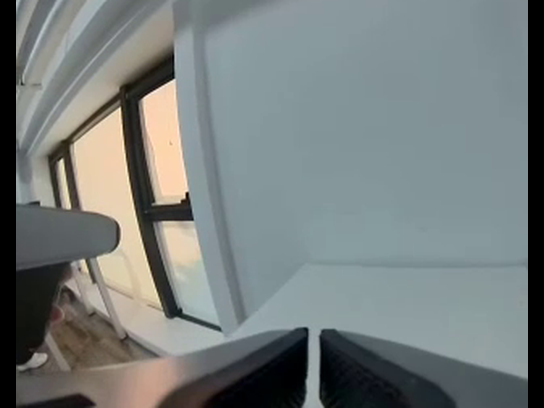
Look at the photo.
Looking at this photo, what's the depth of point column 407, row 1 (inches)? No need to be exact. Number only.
17
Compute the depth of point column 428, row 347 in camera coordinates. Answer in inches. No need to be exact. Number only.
12
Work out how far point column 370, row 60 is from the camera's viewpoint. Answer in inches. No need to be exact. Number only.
21
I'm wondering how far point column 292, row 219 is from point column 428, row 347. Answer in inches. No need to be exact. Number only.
20
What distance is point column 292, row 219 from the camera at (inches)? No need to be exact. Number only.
29
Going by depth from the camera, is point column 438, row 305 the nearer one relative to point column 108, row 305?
yes
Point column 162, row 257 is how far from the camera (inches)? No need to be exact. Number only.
68
